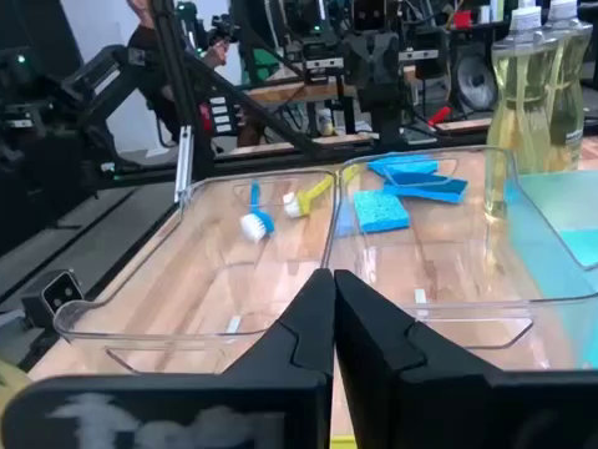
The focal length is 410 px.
Prompt: Does the gap between the lens and the spot at <584, 338> exceed 600 mm? Write 1 for yes and 0 for no.
Response: 0

Prompt: distance camera the spot at <20, 151>
Response: ~795 mm

Prompt: how far away is the spot at <252, 403> from the camera in this shot
Response: ~35 mm

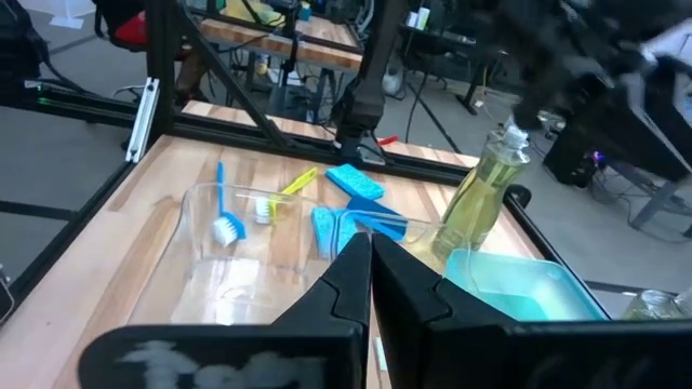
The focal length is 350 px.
Prompt: Does the gap between the lens and the spot at <29, 250> exceed 190 mm? Write 1 for yes and 0 for no.
Response: 1

Prompt: distance camera the spot at <127, 223>
Response: ~463 mm

Prompt: how far away is the spot at <141, 144> from the camera in this shot
Response: ~585 mm

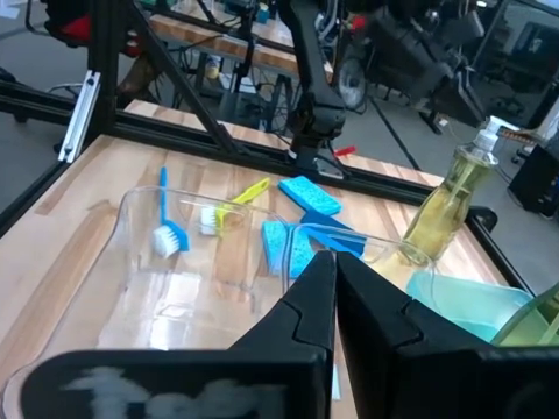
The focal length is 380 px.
Prompt: Does the gap between the lens and the spot at <296, 183> exceed 1000 mm? Write 1 for yes and 0 for no.
Response: 0

Prompt: distance camera the spot at <118, 274>
Response: ~430 mm

Prompt: how far away is the spot at <530, 62> from the camera in this shot
Response: ~4222 mm

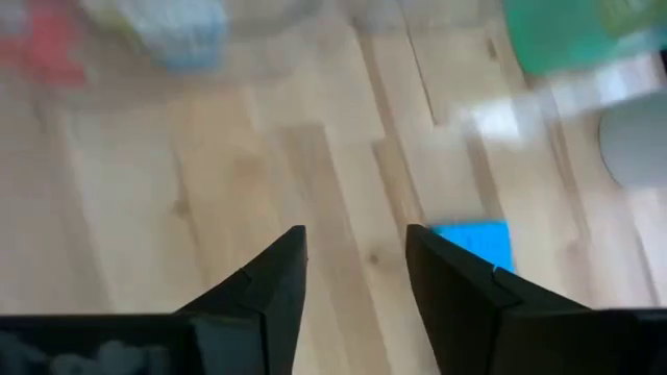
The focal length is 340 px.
Prompt: Does the gap between the lens and the spot at <393, 34> exceed 130 mm? Write 1 for yes and 0 for no.
Response: 1

Prompt: distance camera the spot at <69, 79>
Response: ~170 mm

Prompt: how far away is the spot at <442, 342> from the camera in this shot
Response: ~81 mm

